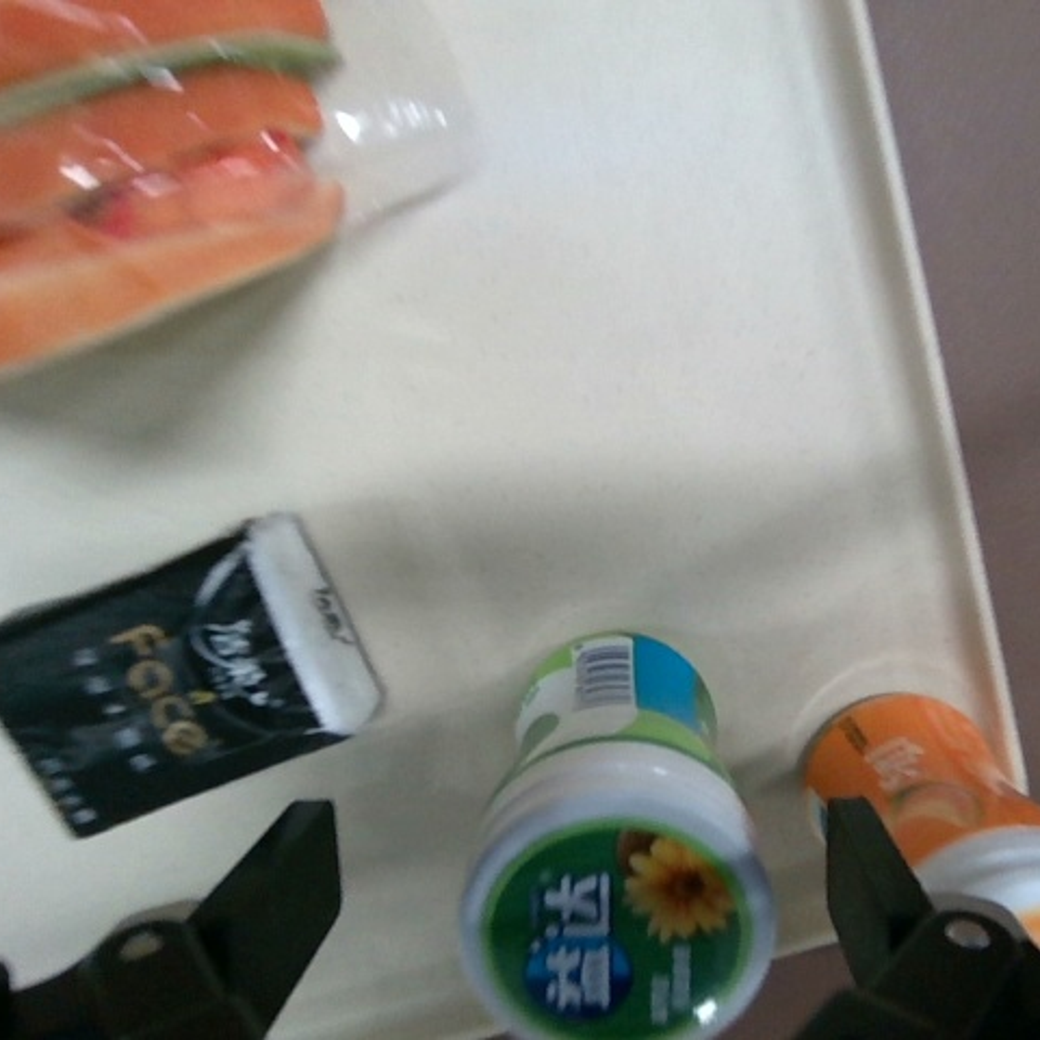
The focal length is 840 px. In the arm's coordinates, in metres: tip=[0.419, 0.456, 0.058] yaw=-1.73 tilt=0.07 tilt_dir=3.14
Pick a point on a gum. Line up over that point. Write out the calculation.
Gum: at (616, 869)
Going straight down, the gripper lands at: (589, 808)
Gap right in the picture ≈ 0.005 m
Gap up in the picture ≈ -0.002 m
Picture right, in the arm's axes = (cos(yaw), sin(yaw)) = (cos(-1.73), sin(-1.73)) = (-0.159, -0.987)
Picture up, in the arm's axes = (-sin(yaw), cos(yaw)) = (0.987, -0.159)
Move = gap right · picture right + gap up · picture up = 0.005 · (-0.159, -0.987) + (-0.002) · (0.987, -0.159) = (-0.003, -0.005) m
Goal = tip + move = (0.419, 0.456) + (-0.003, -0.005) = (0.416, 0.451) m
Length of the move = √((-0.003)² + (-0.005)²) = 0.006 m
Lined up to begin with (within 0.02 m)? 0.006 < 0.02, so yes
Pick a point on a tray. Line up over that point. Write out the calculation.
Tray: at (677, 369)
Going straight down, the gripper lands at: (589, 808)
Gap right in the picture ≈ 0.021 m
Gap up in the picture ≈ 0.078 m
Picture right, in the arm's axes = (cos(yaw), sin(yaw)) = (cos(-1.73), sin(-1.73)) = (-0.159, -0.987)
Picture up, in the arm's axes = (-sin(yaw), cos(yaw)) = (0.987, -0.159)
Move = gap right · picture right + gap up · picture up = 0.021 · (-0.159, -0.987) + 0.078 · (0.987, -0.159) = (0.074, -0.033) m
Goal = tip + move = (0.419, 0.456) + (0.074, -0.033) = (0.493, 0.423) m
Length of the move = √(0.074² + (-0.033)²) = 0.081 m
Lined up to begin with (within 0.02 m)? 0.081 ≥ 0.02, so no
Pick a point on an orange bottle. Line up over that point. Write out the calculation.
Orange bottle: at (958, 813)
Going straight down, the gripper lands at: (589, 808)
Gap right in the picture ≈ 0.076 m
Gap up in the picture ≈ -0.012 m
Picture right, in the arm's axes = (cos(yaw), sin(yaw)) = (cos(-1.73), sin(-1.73)) = (-0.159, -0.987)
Picture up, in the arm's axes = (-sin(yaw), cos(yaw)) = (0.987, -0.159)
Move = gap right · picture right + gap up · picture up = 0.076 · (-0.159, -0.987) + (-0.012) · (0.987, -0.159) = (-0.024, -0.073) m
Goal = tip + move = (0.419, 0.456) + (-0.024, -0.073) = (0.395, 0.383) m
Length of the move = √((-0.024)² + (-0.073)²) = 0.077 m
Lined up to begin with (within 0.02 m)? 0.077 ≥ 0.02, so no
